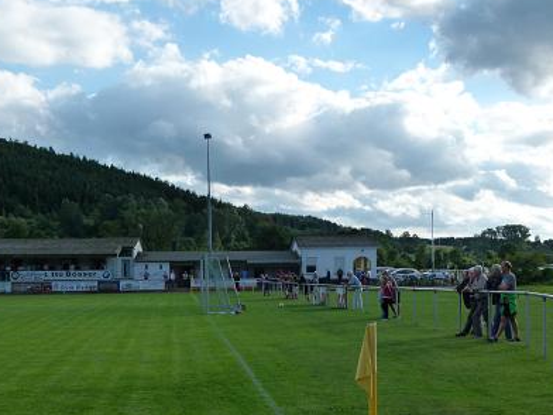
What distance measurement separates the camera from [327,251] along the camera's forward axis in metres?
79.6

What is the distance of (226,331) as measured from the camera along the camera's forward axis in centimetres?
2222

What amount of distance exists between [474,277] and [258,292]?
38799 millimetres

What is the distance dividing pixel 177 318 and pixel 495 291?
15.2 meters

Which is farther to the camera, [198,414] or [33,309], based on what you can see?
[33,309]

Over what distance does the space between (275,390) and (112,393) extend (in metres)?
2.32

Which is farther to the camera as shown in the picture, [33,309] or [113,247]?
[113,247]

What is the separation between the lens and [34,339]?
20.3 metres

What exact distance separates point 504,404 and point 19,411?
5.96 m

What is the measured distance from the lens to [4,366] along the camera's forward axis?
1445 centimetres

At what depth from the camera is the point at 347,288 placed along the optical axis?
102ft

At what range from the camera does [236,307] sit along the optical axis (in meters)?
32.1

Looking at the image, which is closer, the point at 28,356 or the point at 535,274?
the point at 28,356

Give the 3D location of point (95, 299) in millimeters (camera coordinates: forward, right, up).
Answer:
(48618, -11132, -5692)

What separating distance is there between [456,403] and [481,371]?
2860 millimetres

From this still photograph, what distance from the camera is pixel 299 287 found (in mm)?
42221

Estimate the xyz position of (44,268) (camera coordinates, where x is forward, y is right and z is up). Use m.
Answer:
(76.87, -22.46, -5.97)

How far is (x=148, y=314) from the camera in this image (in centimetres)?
3184

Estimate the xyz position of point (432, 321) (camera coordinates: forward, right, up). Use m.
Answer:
(23.79, 4.73, -3.45)

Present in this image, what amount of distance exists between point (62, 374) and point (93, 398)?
8.97ft

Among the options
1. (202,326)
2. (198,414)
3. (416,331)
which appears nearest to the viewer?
(198,414)

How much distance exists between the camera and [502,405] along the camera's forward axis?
9303mm

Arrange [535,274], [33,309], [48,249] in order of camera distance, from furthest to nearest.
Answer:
[48,249]
[535,274]
[33,309]
